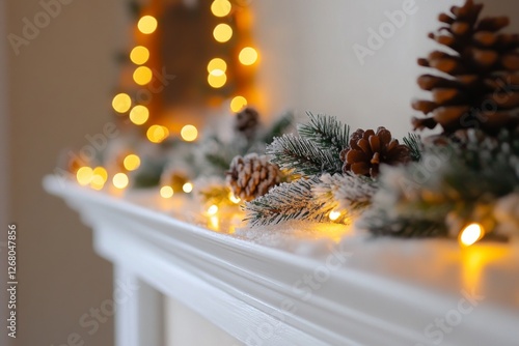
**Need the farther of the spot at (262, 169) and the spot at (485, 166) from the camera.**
The spot at (262, 169)

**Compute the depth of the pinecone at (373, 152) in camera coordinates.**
748 mm

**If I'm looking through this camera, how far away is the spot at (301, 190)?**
774 mm

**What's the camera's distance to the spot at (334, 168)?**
787 mm

